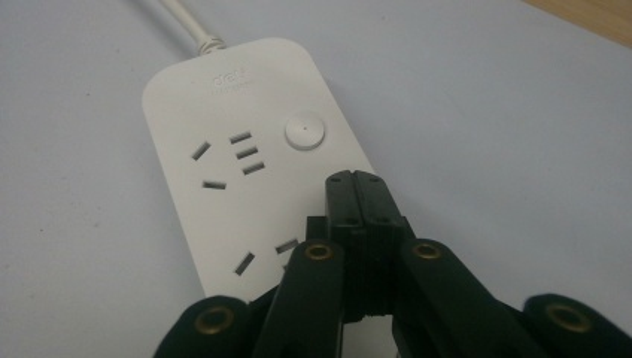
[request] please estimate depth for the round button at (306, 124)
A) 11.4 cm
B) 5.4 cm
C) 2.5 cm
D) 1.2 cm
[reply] A) 11.4 cm
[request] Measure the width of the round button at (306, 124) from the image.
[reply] 1.4 cm.
